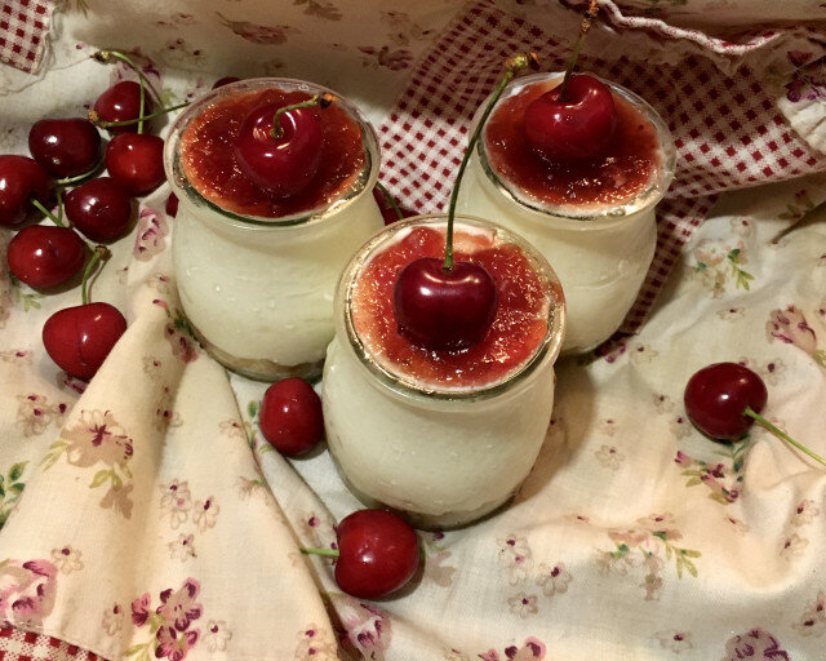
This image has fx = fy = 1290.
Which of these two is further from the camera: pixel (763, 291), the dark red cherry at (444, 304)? pixel (763, 291)
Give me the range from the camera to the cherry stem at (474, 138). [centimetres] roughly 33.0 centimeters
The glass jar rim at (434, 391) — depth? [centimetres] roughly 32.5 centimeters
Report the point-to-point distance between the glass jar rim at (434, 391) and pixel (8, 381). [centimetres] roughly 14.6 centimeters
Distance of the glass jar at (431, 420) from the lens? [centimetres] roughly 34.0 centimeters
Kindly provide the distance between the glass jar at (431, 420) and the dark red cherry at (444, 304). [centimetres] roughly 3.8 centimeters
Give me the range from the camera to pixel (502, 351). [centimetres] roughly 33.3 centimeters
